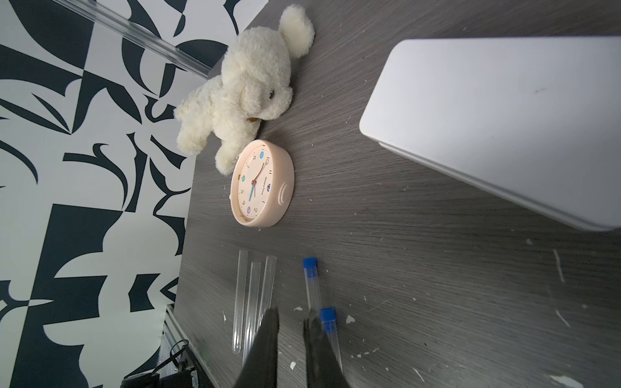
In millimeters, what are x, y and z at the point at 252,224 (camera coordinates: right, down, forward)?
(-67, 39, 308)

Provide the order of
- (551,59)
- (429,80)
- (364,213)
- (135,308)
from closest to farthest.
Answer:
(551,59), (429,80), (364,213), (135,308)

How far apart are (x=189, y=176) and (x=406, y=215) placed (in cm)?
68.4

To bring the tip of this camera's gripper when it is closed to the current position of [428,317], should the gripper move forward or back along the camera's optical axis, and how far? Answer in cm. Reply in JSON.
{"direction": "forward", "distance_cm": 7.6}

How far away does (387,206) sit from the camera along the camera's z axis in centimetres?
20.7

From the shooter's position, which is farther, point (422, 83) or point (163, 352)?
point (163, 352)

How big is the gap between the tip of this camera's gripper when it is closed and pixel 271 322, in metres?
0.016

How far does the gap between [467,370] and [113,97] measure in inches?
33.15

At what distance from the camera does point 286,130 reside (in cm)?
34.0

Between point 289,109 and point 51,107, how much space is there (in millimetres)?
601

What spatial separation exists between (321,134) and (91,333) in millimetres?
731

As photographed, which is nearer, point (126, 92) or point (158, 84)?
point (126, 92)

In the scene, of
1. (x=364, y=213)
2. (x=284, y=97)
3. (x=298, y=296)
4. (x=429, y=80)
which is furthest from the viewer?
(x=284, y=97)

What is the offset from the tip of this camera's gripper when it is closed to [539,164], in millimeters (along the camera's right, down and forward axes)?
(111, -64, 5)

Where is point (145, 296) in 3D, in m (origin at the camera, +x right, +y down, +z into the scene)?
(-0.440, 0.269, 0.621)

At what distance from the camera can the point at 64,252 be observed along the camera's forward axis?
51.9cm

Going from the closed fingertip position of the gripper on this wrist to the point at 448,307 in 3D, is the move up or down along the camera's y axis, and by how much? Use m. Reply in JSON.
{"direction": "down", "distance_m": 0.027}

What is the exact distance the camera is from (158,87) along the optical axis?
2.152ft

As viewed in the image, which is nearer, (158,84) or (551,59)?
(551,59)

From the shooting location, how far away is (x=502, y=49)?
116 mm

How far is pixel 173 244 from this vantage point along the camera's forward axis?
0.668 meters

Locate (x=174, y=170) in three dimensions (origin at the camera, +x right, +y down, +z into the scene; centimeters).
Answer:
(-38.9, -7.4, 67.7)

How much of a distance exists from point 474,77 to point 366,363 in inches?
8.87

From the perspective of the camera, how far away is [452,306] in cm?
16.1

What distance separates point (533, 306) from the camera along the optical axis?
0.430ft

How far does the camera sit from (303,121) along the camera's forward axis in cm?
31.2

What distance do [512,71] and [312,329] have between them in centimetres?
15.2
